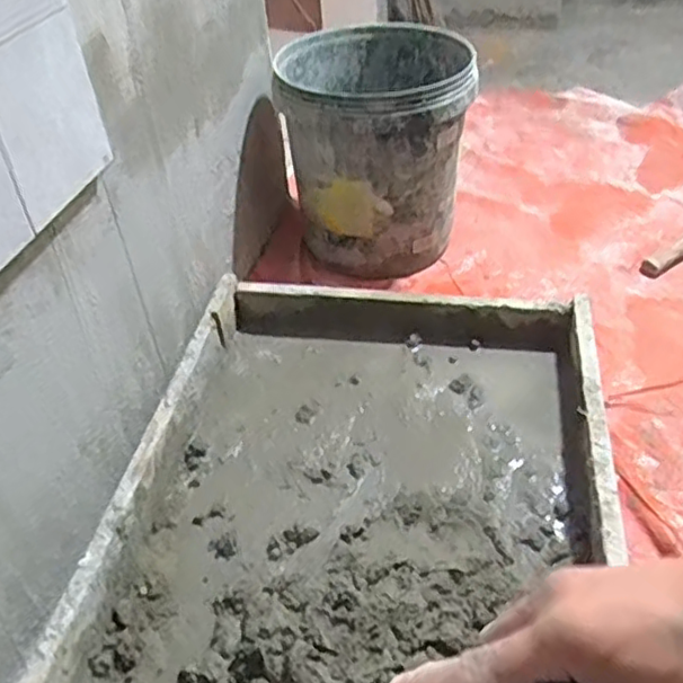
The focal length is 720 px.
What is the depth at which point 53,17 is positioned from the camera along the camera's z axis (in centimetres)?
65.3

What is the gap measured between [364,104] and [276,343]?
364mm

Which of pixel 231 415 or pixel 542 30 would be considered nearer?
pixel 231 415

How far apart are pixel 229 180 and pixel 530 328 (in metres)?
0.50

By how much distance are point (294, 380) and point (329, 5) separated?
5.138ft

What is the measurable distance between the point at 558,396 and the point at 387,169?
42.1 cm

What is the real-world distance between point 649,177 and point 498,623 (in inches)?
52.13

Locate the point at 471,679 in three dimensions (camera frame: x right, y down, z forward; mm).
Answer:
(55, 143, 307)

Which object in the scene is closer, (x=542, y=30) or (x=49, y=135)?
(x=49, y=135)

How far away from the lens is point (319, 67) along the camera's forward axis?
1260 millimetres

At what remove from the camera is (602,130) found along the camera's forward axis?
164.9 centimetres

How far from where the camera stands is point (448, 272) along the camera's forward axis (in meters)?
1.23

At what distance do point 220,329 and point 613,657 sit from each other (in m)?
0.82

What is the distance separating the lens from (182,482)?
2.875 ft

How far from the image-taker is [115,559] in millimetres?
737

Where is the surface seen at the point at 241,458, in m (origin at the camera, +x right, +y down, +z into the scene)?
(-0.125, 0.146, 0.909)

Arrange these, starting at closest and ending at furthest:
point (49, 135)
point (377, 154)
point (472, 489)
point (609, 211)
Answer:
1. point (49, 135)
2. point (472, 489)
3. point (377, 154)
4. point (609, 211)

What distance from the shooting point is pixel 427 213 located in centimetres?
118.0

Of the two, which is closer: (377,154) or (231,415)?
(231,415)

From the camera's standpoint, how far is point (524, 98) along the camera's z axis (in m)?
1.83

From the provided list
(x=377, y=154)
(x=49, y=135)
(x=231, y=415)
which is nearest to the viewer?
(x=49, y=135)

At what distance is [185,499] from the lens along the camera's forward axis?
86.0 centimetres

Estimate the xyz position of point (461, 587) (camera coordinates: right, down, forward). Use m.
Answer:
(0.115, 0.236, 0.694)
